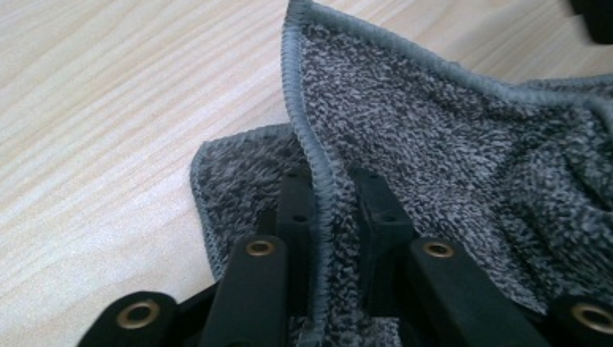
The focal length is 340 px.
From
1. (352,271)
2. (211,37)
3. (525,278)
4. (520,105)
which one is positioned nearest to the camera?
(352,271)

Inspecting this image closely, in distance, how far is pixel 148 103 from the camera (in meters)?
0.148

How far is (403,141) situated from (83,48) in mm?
153

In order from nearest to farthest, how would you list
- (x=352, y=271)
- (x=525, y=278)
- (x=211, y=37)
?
(x=352, y=271)
(x=525, y=278)
(x=211, y=37)

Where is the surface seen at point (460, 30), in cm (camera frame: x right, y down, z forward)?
(7.6, -7.1, 17.2)

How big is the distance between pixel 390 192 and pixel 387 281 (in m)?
0.023

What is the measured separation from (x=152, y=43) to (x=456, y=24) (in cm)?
15.0

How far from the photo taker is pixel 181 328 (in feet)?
0.195

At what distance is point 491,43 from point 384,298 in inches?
5.84

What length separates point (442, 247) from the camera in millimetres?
71

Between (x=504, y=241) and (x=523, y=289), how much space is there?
0.056ft

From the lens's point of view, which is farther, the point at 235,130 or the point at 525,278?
the point at 235,130

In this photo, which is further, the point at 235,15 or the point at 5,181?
the point at 235,15

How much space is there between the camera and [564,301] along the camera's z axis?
0.058m

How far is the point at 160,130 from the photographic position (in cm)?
14.3

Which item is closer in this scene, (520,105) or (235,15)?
(520,105)

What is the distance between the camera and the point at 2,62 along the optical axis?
0.155 meters

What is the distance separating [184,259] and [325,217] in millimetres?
61

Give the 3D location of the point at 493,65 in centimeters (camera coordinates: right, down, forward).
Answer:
(8.8, -5.1, 16.3)

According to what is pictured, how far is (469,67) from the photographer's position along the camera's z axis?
16.2 cm

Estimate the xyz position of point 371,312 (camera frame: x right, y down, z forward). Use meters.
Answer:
(0.015, 0.033, 0.080)

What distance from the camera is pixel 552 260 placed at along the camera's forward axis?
0.114m

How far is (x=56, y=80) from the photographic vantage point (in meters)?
0.152
